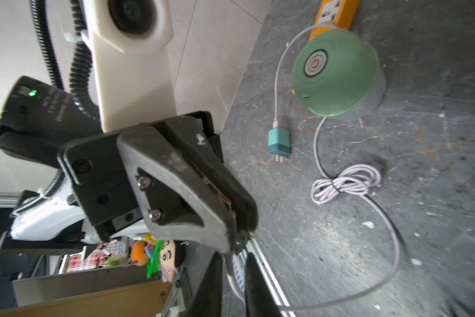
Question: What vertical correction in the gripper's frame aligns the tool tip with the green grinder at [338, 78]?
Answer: The gripper should go 8 centimetres up.

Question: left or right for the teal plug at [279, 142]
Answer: I'd say right.

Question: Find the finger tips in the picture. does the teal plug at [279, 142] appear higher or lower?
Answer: The teal plug at [279, 142] is higher in the picture.

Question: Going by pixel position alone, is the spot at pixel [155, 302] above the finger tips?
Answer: No.

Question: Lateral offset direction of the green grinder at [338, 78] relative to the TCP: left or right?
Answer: Right, as far as I can tell.

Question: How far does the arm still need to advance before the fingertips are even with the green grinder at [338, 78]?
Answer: About 14 centimetres along the axis.

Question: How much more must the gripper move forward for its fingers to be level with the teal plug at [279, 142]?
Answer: Roughly 26 centimetres.

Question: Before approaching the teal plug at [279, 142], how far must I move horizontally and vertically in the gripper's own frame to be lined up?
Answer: The gripper should go 8 centimetres right and 4 centimetres down.

